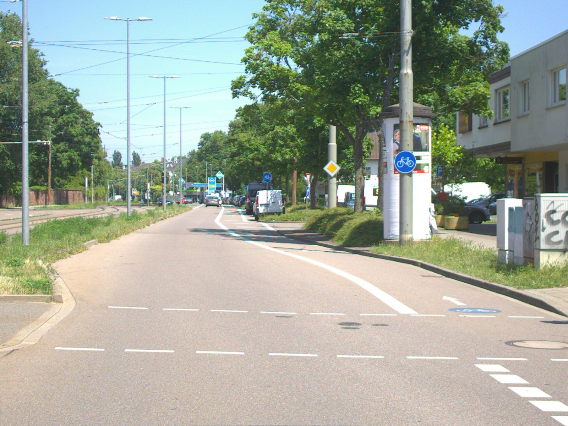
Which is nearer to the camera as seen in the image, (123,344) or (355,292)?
(123,344)

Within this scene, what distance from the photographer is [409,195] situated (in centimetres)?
3515

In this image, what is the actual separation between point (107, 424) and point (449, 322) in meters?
8.35

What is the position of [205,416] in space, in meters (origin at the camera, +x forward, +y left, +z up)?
(8.80, 0.57, -1.46)

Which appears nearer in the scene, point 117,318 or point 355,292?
point 117,318

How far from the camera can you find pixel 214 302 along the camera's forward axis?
1782cm

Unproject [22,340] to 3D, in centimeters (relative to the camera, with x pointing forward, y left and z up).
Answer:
(1281, 276, -134)

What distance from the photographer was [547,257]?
71.9ft

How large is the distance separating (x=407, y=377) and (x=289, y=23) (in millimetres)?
41244

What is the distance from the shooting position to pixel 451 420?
29.2 ft

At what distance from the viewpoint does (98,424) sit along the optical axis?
27.8 ft

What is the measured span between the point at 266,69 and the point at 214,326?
33960 mm

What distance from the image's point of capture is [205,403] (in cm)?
938

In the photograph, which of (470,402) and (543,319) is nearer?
(470,402)

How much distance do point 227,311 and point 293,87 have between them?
99.0ft

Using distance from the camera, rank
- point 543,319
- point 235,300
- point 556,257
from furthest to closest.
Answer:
1. point 556,257
2. point 235,300
3. point 543,319

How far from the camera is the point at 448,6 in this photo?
128 ft

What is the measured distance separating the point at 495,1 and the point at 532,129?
9.42 metres

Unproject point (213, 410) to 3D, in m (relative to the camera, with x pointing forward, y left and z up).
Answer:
(8.99, 0.52, -1.45)

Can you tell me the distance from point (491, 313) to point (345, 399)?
312 inches

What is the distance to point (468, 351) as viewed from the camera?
42.6 ft

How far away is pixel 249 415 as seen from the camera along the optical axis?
29.1 ft

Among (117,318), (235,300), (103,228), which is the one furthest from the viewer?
(103,228)
